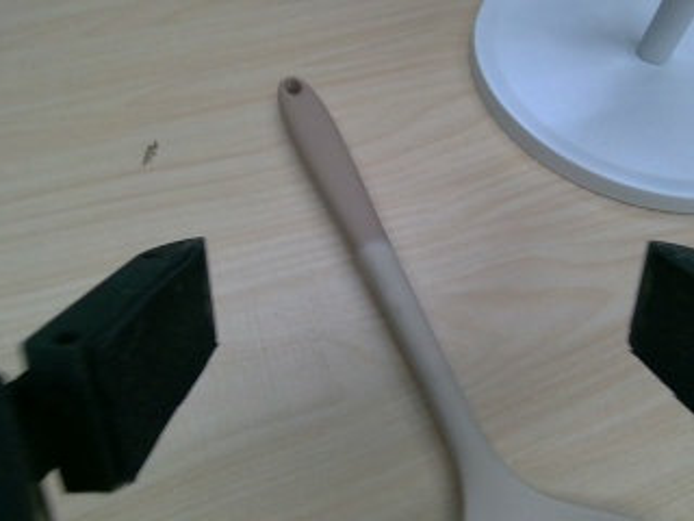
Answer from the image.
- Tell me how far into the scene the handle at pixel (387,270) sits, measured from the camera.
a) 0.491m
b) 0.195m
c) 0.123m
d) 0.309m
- b
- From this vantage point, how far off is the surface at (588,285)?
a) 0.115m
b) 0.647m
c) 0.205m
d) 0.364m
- c
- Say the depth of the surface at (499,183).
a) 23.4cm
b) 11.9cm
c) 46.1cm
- a
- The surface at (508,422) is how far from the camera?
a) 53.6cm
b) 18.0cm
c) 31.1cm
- b
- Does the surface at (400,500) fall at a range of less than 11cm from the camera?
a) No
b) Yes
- a
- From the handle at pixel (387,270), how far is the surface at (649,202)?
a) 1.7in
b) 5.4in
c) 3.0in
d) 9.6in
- b
